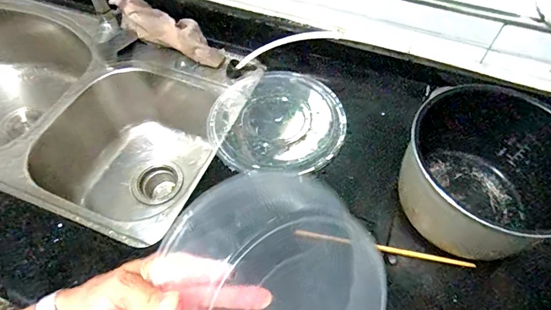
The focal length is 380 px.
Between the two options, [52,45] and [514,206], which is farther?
[52,45]

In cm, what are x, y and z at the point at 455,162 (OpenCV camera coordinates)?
(28.3, 1.2, 59.1)

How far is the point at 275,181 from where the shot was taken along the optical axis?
0.559m

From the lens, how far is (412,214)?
497 mm

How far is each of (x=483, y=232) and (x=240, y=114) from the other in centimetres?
40.5

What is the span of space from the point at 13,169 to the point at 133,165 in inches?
9.72

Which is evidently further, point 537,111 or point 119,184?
point 119,184

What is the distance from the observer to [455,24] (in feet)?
1.996

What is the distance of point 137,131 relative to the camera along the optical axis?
0.867m

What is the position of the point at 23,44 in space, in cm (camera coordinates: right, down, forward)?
(-68.0, -29.8, 102.4)

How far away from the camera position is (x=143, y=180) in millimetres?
846

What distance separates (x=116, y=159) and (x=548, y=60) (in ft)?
2.771

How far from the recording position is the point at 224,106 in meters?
0.653

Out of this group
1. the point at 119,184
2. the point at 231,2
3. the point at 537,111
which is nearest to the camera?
the point at 537,111

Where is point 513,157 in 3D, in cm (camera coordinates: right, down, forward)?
(35.4, 0.3, 55.9)

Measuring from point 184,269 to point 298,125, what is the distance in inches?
15.05

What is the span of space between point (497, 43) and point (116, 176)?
786 mm

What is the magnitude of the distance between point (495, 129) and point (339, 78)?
268mm

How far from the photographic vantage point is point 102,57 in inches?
29.42

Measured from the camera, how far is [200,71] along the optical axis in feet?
2.470

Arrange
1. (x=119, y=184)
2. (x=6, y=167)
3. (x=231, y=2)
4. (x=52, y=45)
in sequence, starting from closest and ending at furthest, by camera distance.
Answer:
(x=6, y=167), (x=231, y=2), (x=119, y=184), (x=52, y=45)

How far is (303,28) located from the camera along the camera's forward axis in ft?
2.353

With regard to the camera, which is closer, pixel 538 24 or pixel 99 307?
pixel 99 307
